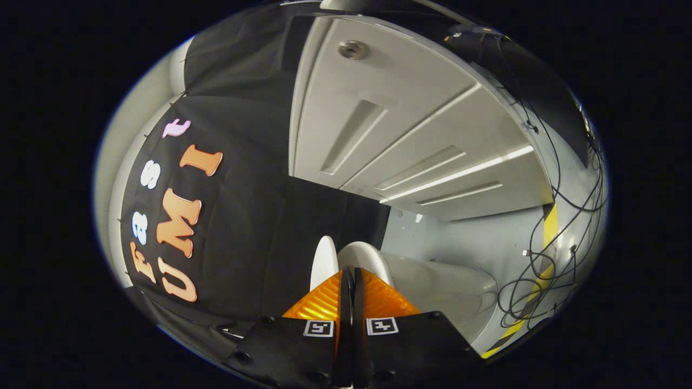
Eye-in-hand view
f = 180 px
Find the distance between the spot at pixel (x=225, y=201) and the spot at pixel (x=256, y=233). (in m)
Best guess: 0.271 m.

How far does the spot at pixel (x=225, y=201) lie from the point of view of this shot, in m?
I'd say 0.799 m.

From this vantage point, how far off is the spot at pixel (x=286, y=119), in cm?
Close to 96.5 cm.

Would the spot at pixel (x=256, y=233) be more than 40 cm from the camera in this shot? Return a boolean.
True

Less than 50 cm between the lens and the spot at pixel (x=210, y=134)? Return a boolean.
False

